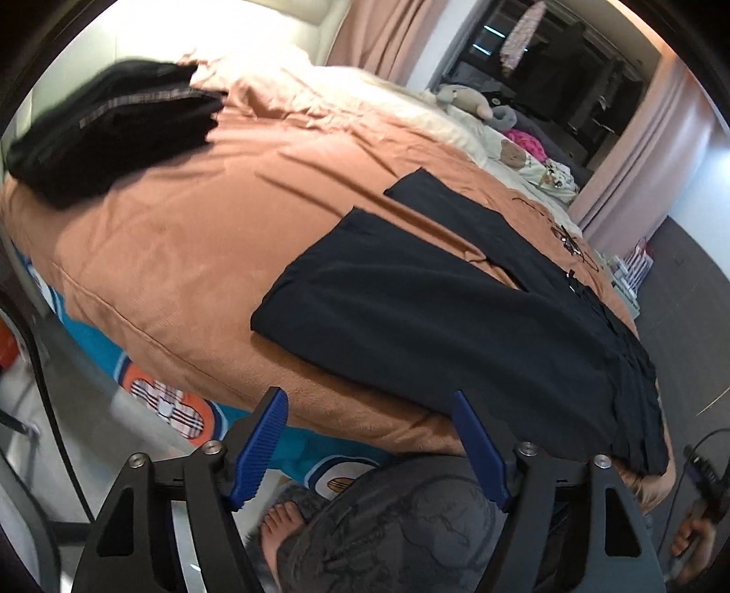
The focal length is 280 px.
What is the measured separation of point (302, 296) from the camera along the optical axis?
0.654 ft

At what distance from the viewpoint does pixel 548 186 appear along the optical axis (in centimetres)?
137.3

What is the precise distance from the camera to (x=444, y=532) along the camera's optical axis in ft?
0.404

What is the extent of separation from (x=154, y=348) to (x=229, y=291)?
0.072 metres

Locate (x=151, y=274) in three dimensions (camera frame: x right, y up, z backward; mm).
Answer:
(-167, 32, -170)

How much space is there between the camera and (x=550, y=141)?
134.0 centimetres

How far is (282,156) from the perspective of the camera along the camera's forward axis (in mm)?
384

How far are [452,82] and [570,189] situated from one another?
114.8 centimetres

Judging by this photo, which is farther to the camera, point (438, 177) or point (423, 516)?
point (438, 177)

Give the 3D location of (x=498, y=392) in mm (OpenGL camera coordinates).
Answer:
(112, -65, -212)

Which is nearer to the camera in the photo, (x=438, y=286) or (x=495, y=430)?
(x=495, y=430)

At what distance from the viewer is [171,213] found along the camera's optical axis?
21.8 cm

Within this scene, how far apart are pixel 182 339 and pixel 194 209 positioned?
0.157 m

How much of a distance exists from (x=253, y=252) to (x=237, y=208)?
78 millimetres

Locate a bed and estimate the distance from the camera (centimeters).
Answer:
(173,237), 20.1 centimeters

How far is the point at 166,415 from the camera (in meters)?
0.258

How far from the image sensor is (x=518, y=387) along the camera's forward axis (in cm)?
22.1
